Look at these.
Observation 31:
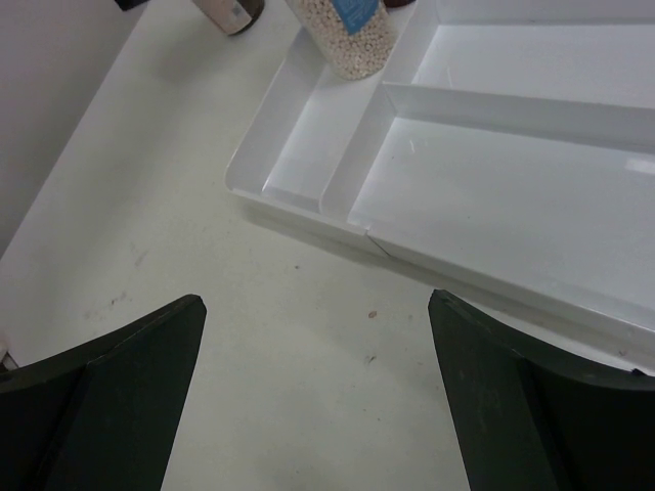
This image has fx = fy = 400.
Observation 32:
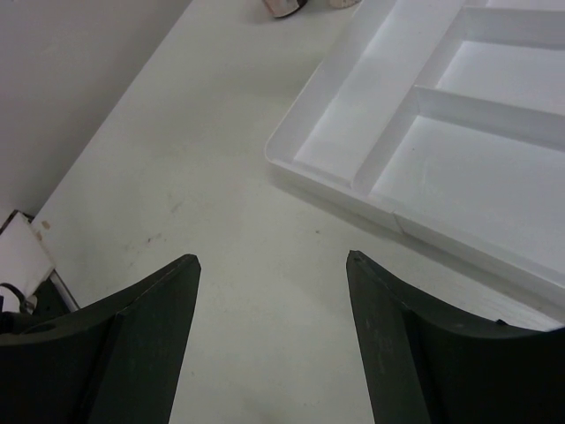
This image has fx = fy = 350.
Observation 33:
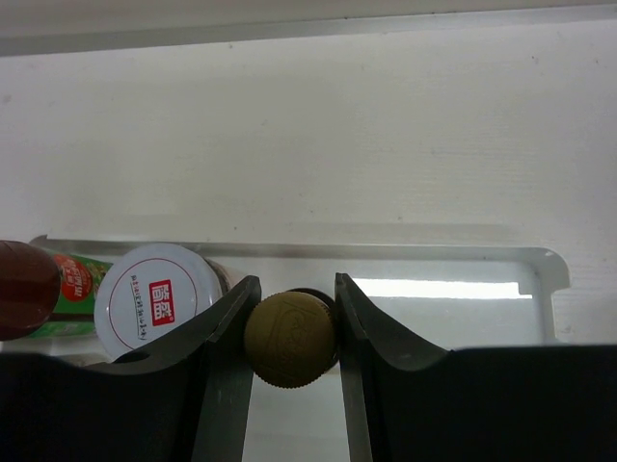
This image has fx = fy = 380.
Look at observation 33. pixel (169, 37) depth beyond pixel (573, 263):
91 millimeters.
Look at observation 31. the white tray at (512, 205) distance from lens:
232 millimeters.
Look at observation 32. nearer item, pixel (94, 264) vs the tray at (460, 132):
The tray at (460, 132).
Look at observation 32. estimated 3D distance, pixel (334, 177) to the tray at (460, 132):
107 millimeters.
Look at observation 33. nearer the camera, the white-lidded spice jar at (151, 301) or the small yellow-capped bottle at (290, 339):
The small yellow-capped bottle.
